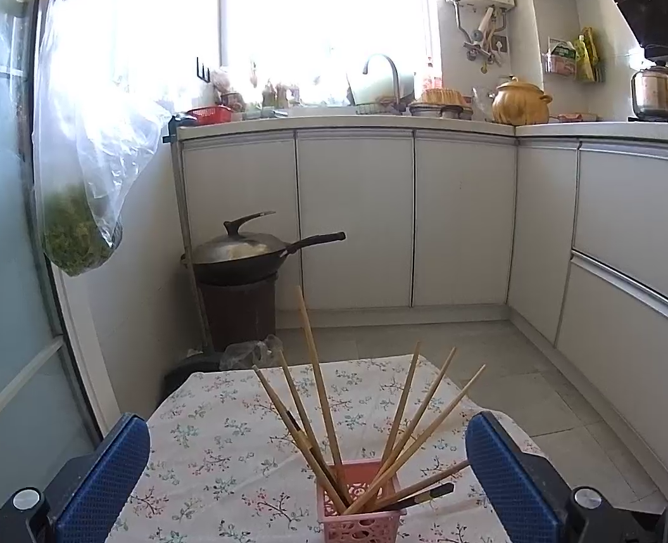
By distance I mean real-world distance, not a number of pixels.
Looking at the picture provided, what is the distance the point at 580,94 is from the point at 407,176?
1.05 meters

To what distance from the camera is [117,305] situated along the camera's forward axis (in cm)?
80.5

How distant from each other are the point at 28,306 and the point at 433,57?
1.97 m

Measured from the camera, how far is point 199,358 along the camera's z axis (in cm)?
109.3

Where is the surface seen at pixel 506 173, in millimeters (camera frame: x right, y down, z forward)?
(644, -374, 1334)

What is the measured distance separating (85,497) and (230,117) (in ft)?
5.05

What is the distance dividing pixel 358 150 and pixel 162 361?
0.93 meters

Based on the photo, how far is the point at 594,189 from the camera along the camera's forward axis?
0.89 m

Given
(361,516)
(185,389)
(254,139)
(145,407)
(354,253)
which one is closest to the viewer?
(361,516)

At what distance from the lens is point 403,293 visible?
1.47 metres

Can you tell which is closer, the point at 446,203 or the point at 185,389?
the point at 185,389

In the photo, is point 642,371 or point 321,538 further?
point 642,371

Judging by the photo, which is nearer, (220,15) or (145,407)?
(145,407)

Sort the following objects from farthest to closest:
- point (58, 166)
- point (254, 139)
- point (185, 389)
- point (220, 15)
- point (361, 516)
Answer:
point (220, 15), point (254, 139), point (185, 389), point (58, 166), point (361, 516)

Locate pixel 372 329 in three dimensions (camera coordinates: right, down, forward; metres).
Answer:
(0.150, 0.220, 1.491)

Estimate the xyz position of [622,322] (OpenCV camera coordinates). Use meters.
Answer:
(0.736, 0.107, 0.788)

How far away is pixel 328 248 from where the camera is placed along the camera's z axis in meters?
1.40

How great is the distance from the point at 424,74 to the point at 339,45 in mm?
444

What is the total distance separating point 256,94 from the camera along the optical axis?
5.800ft

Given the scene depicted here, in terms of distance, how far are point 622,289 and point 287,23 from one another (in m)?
1.87

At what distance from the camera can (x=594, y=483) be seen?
65.5 centimetres

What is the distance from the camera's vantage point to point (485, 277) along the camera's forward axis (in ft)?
4.78

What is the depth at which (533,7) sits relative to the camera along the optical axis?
1345 millimetres
